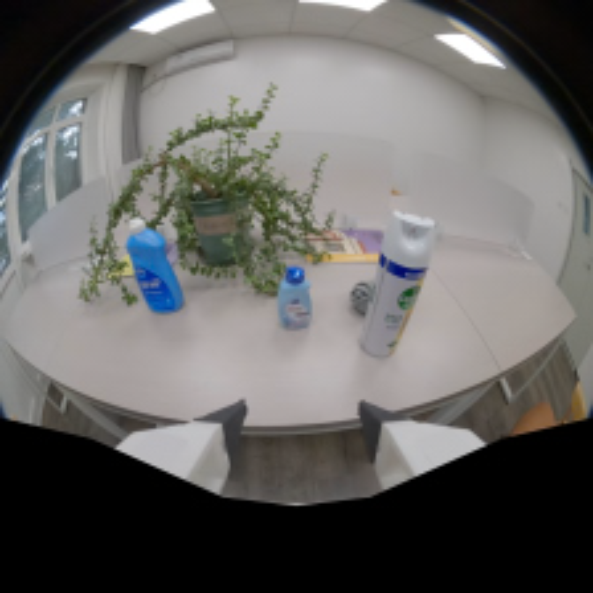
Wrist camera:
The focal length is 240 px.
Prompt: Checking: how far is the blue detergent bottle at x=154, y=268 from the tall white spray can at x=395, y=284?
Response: 38.1 centimetres

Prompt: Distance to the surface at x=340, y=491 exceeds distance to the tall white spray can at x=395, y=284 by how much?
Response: 42.3 centimetres

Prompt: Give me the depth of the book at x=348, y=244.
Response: 61.8 centimetres

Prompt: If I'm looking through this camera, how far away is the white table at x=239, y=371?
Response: 31.9 centimetres

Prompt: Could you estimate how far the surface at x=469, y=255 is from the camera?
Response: 63.2 centimetres

